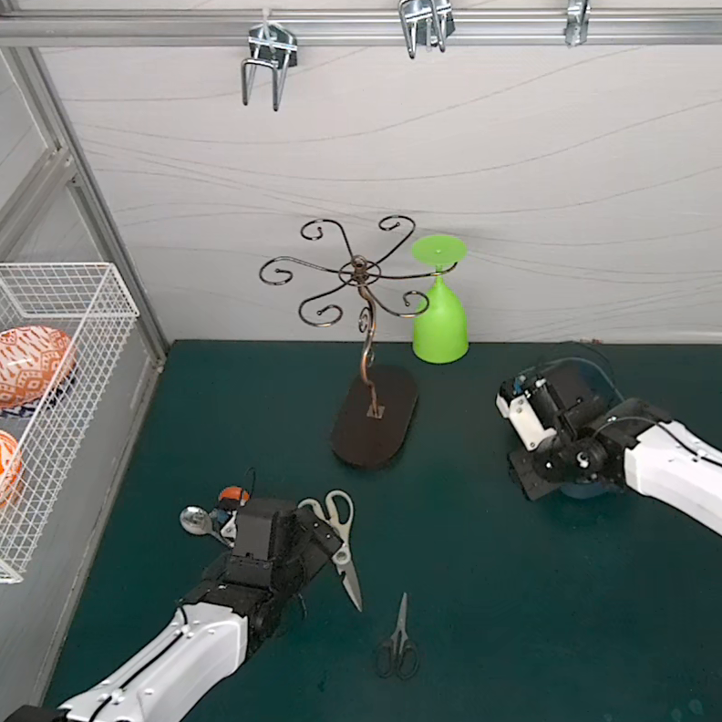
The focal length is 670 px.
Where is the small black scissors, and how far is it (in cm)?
(396, 654), 87.2 cm
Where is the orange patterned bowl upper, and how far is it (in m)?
(5, 370), 0.736 m
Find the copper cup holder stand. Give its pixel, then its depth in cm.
(374, 426), 110.8 cm
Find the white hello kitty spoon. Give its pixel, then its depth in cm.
(198, 522), 98.2 cm
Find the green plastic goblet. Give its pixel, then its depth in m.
(438, 321), 0.945 m
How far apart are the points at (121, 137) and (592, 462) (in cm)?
80.2
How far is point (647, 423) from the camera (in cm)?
63.9
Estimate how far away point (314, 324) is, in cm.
80.0
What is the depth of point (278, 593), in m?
0.688
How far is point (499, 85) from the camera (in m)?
0.913
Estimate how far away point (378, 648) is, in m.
0.877
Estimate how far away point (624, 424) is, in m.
0.646
